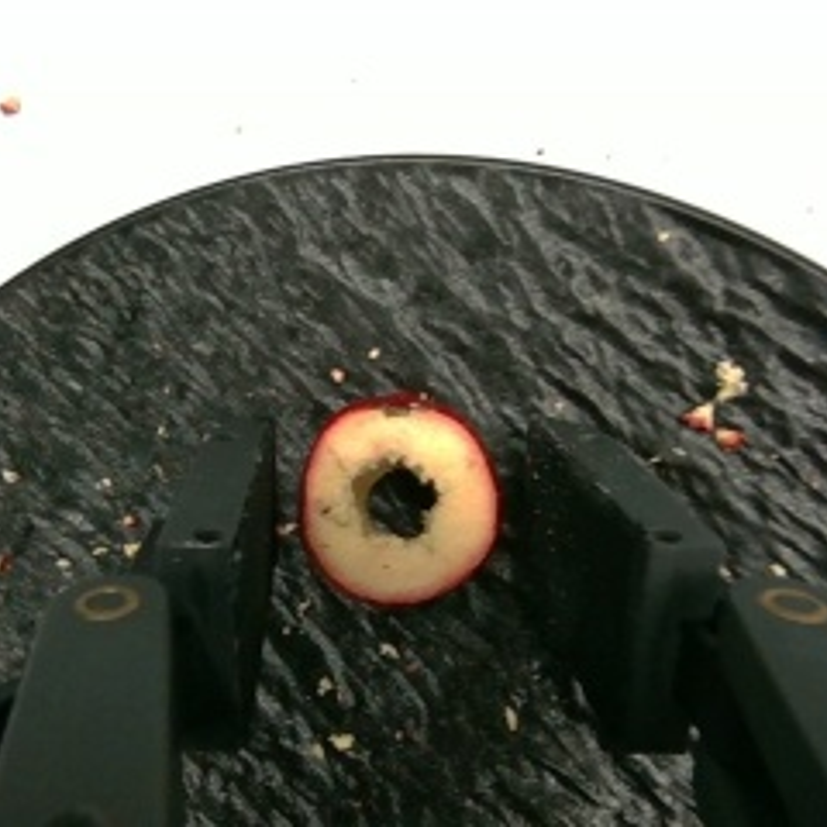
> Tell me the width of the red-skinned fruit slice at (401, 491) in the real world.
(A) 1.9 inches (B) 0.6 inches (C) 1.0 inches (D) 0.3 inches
(C)
